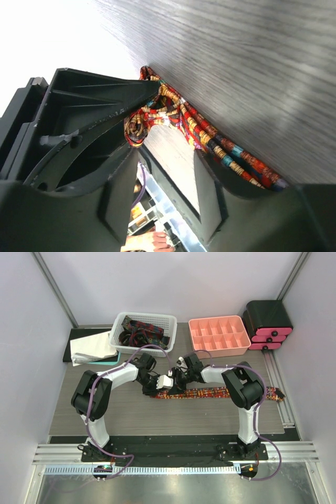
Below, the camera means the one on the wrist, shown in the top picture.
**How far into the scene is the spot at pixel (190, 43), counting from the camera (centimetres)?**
11.3 cm

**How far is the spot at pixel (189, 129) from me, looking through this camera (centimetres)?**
15.0 cm

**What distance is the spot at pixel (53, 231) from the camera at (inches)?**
1.9 in

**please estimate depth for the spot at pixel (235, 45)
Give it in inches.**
3.4 in

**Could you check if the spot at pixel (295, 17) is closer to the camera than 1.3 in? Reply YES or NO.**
NO

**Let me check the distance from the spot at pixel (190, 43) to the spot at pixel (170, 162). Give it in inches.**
8.2 in

